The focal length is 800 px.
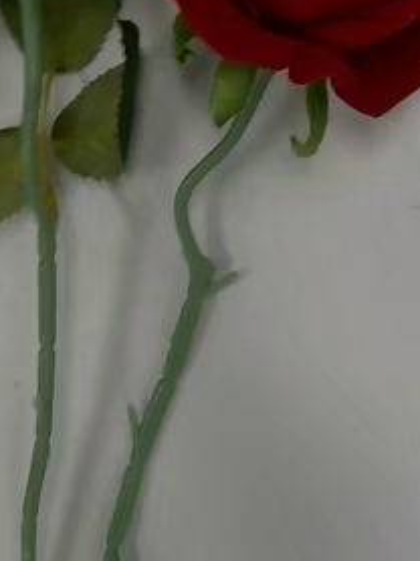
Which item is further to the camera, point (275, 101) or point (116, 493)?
point (116, 493)

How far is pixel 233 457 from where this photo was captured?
0.860ft

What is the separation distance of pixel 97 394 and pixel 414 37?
0.505 ft

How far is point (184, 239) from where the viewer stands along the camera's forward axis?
24.6cm

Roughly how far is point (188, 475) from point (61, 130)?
0.120 m

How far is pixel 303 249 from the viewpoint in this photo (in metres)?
0.238

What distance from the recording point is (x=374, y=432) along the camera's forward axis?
0.809 ft

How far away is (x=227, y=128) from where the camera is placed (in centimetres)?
23.5

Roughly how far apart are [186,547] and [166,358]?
0.225ft

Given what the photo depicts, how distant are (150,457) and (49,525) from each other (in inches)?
1.99

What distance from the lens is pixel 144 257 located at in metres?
0.253

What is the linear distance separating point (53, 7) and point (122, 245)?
76mm

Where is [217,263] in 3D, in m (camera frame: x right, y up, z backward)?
(0.002, 0.006, -0.247)

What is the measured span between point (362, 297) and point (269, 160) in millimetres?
49

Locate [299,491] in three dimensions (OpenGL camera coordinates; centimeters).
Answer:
(2.9, -6.8, -25.9)

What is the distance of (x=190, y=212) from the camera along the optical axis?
0.804 feet

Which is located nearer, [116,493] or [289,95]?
[289,95]

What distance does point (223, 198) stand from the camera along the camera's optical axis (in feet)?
0.791

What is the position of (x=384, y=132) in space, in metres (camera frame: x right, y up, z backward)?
(0.050, 0.042, -0.223)

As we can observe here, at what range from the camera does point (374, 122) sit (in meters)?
0.223
